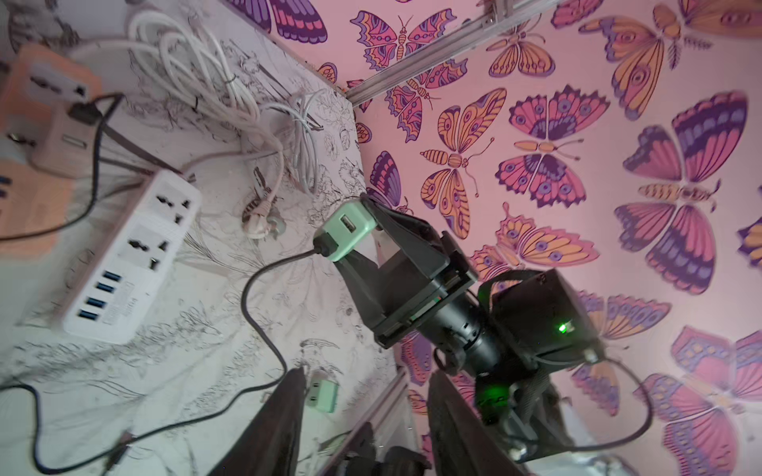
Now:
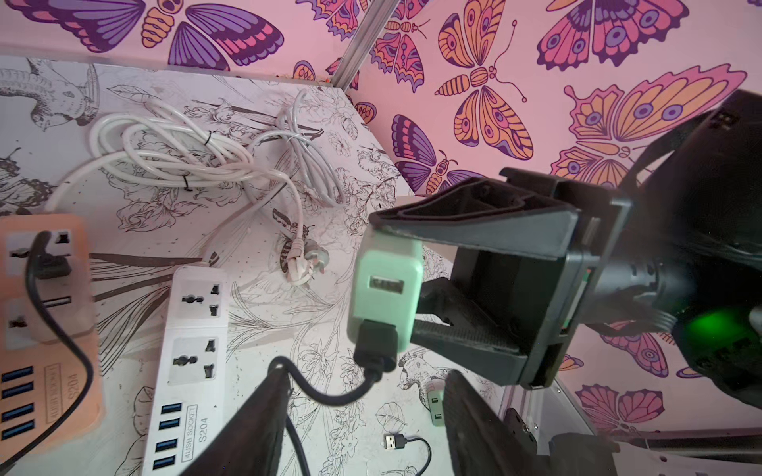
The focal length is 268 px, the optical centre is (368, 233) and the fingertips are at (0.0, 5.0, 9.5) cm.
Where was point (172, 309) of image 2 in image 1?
[145, 199]
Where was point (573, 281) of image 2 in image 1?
[429, 296]
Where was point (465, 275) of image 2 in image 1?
[387, 269]
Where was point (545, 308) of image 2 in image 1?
[407, 299]
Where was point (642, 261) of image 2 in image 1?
[474, 325]
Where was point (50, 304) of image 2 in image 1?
[68, 141]
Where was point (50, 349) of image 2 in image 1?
[35, 175]
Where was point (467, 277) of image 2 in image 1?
[388, 270]
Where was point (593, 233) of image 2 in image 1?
[454, 283]
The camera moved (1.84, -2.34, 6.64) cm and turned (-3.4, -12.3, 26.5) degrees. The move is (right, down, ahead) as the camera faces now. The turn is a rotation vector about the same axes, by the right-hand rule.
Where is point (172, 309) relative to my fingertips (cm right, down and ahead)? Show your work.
Same point in image 1: (145, 199)
Lens distortion: small
Without the rotation = (145, 199) rotated by (3.4, 12.3, -26.5) degrees = (231, 266)
Parallax in x = 231 - 172 = 59 px
Pixels from centre = 231 - 368 = -137 px
Depth = (focal length * move right - pixels from centre * move ahead) / parallax = (268 * 1.84 - (-137) * 6.64) / 59 = (493.12 - (-909.68)) / 59 = 1402.8 / 59 = 23.8 cm
Right of the camera: about -17.4 cm
Down from the camera: about 6.3 cm
From the fingertips = (right, down, depth) - fingertips = (-17.4, 6.3, 23.8) - (0.0, 5.0, 9.5) = (-17.4, 1.3, 14.3) cm
Between the fingers? no
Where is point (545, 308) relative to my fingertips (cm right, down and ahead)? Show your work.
Same point in image 1: (407, 299)
Lens distortion: small
Without the rotation = (407, 299) rotated by (3.4, 12.3, -26.5) degrees = (490, 248)
Parallax in y = 248 - 308 = -60 px
Pixels from centre = 248 - 233 = 15 px
Depth = (focal length * move down - pixels from centre * move ahead) / parallax = (268 * (-2.34) - 15 * 6.64) / (-60) = (-627.12 - 99.6) / (-60) = -726.72 / (-60) = 12.1 cm
Right of the camera: about 8.0 cm
Down from the camera: about 3.2 cm
From the fingertips = (right, down, depth) - fingertips = (8.0, 3.2, 12.1) - (0.0, 5.0, 9.5) = (8.0, -1.8, 2.6) cm
Between the fingers? no
